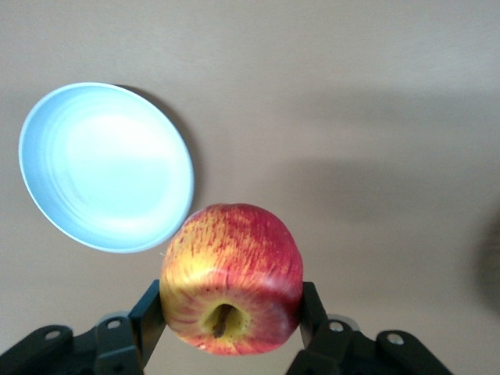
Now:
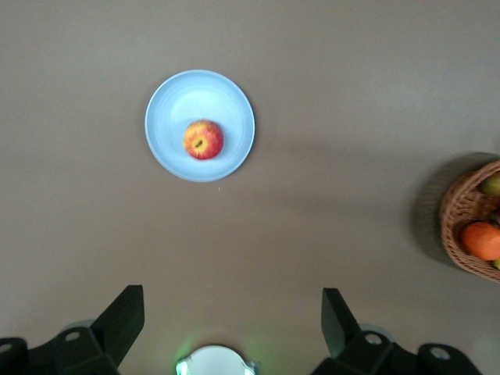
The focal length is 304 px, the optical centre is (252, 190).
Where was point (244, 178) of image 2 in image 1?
hidden
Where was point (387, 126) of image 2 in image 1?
[424, 131]
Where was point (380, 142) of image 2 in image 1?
[415, 158]
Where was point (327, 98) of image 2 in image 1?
[311, 95]
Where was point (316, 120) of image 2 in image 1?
[296, 136]
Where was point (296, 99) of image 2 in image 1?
[257, 105]
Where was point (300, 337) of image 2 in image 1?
out of view
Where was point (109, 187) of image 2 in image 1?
[12, 265]
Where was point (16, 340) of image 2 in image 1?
on the gripper
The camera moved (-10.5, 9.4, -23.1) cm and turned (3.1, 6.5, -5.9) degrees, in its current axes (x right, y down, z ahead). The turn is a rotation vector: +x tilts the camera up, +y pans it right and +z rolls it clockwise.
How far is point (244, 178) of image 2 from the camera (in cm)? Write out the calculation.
Match in image 1: hidden, so can't triangulate
Depth: about 60.6 cm
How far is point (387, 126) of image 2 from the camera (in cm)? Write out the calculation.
Match in image 1: (424, 131)
Lens distortion: small
Corrected for the turn = (424, 131) rotated by (-3.1, -6.5, 5.9) degrees = (384, 166)
Parallax in y = 166 - 126 = 40 px
Pixels from centre = 166 - 190 = -24 px
Depth = (focal length * move down - pixels from centre * move ahead) / parallax = (304 * 9.4 - (-24) * (-23.1)) / 40 = (2857.6 - 554.4) / 40 = 2303.2 / 40 = 57.6 cm
